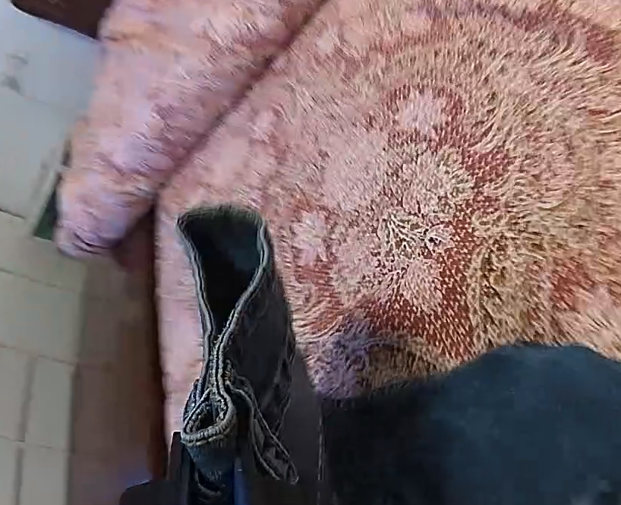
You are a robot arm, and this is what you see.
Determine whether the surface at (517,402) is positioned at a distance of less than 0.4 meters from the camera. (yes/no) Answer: Yes.
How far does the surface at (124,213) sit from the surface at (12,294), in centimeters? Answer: 112.9
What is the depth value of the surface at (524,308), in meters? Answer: 0.249
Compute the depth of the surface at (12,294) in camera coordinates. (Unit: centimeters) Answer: 154.4
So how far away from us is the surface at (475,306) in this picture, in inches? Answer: 10.9
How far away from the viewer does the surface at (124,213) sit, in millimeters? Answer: 791
